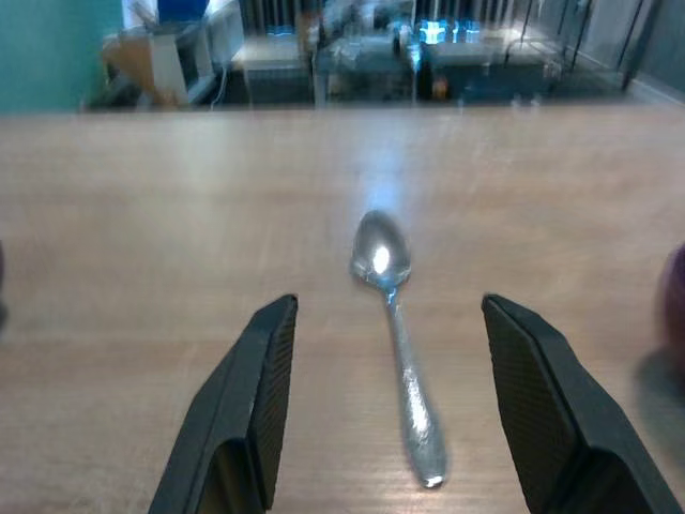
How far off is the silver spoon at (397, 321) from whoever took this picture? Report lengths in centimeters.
22.6
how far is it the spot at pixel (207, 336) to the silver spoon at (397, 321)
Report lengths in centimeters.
9.9
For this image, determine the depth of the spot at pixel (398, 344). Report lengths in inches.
8.4
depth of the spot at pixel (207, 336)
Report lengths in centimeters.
22.4
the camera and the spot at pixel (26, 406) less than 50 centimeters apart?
yes
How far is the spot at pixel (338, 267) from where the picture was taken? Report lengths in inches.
10.4
